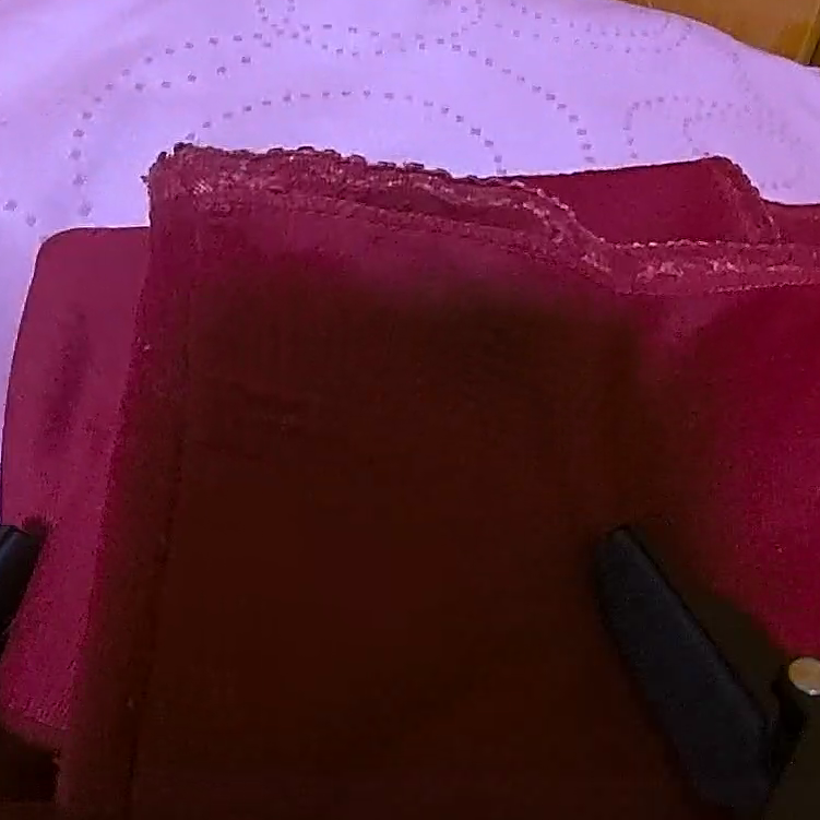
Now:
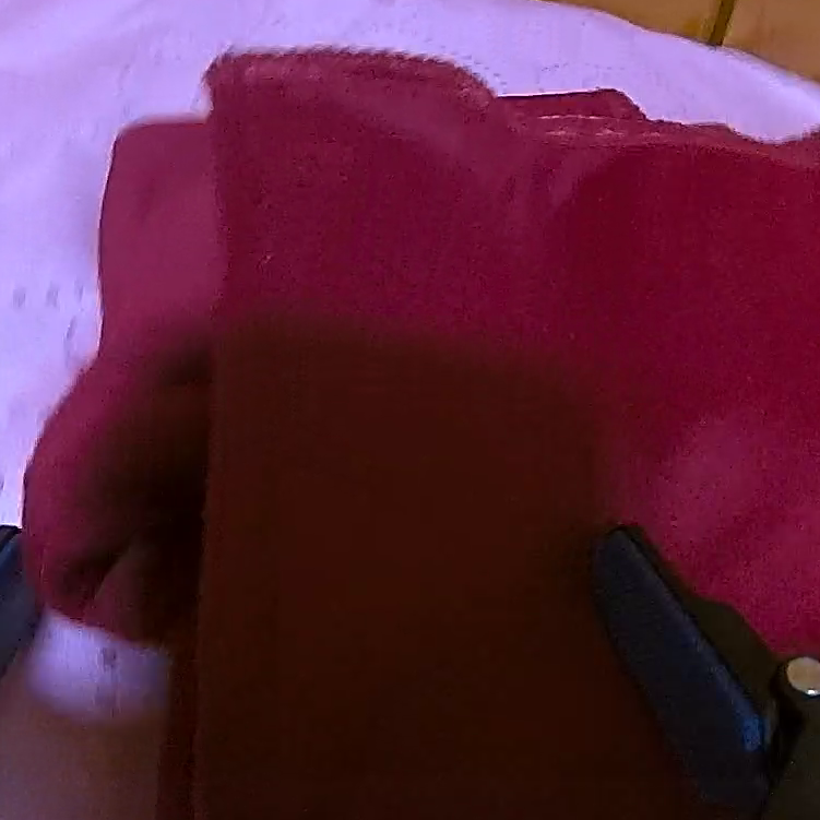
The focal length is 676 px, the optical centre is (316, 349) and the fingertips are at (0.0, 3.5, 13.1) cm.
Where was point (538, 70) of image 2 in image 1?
[627, 108]
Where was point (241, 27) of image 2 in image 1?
[254, 40]
